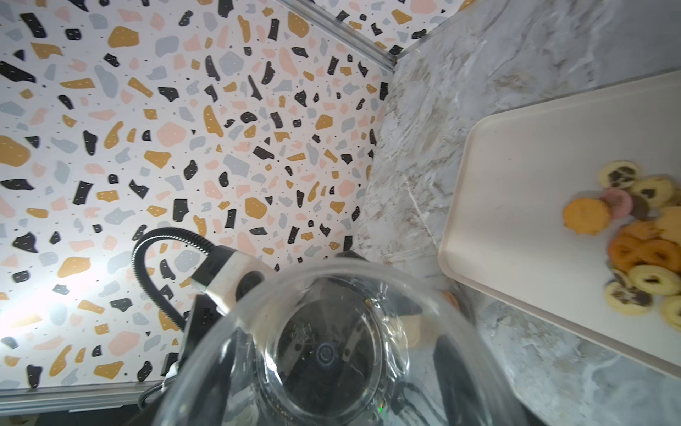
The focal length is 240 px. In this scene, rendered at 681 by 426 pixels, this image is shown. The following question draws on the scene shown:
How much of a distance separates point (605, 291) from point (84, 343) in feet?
3.133

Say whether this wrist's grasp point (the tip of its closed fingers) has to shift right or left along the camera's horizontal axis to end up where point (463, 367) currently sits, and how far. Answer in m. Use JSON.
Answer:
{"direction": "right", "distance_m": 0.035}

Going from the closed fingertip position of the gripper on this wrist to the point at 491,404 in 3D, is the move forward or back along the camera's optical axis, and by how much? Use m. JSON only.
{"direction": "back", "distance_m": 0.036}

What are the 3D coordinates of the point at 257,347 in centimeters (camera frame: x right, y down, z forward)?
(-2.8, 4.6, 8.7)

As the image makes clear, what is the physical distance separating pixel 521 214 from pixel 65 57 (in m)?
0.910

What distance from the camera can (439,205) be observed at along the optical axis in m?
0.475

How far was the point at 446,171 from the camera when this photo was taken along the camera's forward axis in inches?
18.86

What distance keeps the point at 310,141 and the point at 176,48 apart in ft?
1.260

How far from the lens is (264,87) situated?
0.661 m

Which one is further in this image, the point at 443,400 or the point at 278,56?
the point at 278,56

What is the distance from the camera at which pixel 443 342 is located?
0.071 m

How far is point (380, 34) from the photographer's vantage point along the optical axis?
0.699 meters

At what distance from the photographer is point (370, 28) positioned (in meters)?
0.689

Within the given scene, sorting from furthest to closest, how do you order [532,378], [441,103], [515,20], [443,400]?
[441,103]
[515,20]
[532,378]
[443,400]

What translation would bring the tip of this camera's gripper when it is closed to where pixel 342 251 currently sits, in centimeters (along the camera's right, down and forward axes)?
(2.2, 7.8, 72.0)

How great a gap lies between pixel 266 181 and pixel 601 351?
0.690 meters

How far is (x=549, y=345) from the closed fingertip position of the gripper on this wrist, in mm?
338

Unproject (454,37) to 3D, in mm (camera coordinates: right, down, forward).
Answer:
(270, -366, 538)

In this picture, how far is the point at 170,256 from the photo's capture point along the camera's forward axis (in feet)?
2.028

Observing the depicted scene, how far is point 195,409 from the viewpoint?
0.060 metres

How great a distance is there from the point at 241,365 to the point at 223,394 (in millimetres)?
15

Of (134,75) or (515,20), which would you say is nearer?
(515,20)

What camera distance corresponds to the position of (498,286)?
13.72 inches

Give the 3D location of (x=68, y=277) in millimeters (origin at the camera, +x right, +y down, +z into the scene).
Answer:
(-608, 141, 543)

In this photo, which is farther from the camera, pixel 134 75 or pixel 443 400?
pixel 134 75

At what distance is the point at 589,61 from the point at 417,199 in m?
0.312

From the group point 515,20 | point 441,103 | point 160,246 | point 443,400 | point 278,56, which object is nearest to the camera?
point 443,400
